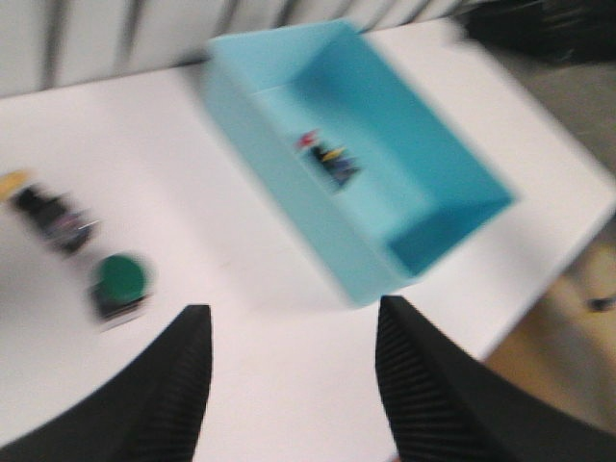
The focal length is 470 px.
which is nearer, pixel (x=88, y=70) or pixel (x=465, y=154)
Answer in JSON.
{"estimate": "pixel (x=88, y=70)"}
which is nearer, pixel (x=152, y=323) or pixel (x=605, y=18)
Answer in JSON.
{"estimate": "pixel (x=605, y=18)"}
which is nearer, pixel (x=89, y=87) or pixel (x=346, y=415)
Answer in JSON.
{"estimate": "pixel (x=346, y=415)"}
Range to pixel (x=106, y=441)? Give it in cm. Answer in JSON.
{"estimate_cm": 6.5}
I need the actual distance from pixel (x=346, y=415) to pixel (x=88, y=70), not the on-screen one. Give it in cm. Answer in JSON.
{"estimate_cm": 43.5}
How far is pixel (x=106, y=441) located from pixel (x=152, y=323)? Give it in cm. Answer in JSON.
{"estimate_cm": 36.9}
